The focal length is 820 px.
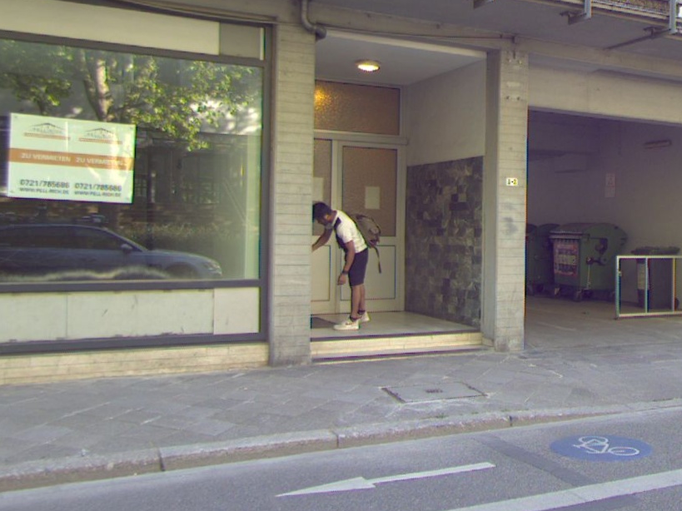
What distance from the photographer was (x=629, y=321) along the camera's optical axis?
1087 cm

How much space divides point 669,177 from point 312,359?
8.47 metres

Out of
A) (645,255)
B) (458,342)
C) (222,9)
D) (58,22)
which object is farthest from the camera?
(645,255)

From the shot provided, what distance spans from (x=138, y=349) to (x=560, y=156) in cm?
1092

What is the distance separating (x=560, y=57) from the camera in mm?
9760

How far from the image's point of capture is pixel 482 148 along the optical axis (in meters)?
9.50

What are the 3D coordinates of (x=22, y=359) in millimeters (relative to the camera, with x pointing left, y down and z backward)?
(2698, 858, -7816)

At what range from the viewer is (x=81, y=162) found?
7.96 metres

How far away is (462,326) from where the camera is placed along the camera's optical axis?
955 centimetres

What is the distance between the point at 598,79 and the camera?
1031 centimetres

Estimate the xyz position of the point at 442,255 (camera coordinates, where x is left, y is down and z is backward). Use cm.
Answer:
(-129, 0, -1033)

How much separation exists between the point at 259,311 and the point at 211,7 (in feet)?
9.49

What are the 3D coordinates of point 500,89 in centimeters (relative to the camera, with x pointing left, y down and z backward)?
(-183, -183, -919)

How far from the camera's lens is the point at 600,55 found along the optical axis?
31.7ft

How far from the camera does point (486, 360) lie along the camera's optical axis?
8499mm

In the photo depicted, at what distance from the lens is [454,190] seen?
10.1 meters

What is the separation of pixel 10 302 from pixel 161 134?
7.92 meters

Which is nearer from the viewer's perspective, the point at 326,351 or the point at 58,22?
the point at 58,22

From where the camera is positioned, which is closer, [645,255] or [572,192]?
[645,255]

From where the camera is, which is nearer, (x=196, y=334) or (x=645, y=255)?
(x=196, y=334)

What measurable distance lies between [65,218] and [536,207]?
11298 millimetres

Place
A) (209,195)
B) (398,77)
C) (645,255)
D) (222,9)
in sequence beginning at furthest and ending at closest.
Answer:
(645,255), (398,77), (209,195), (222,9)

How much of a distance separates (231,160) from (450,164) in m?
2.66
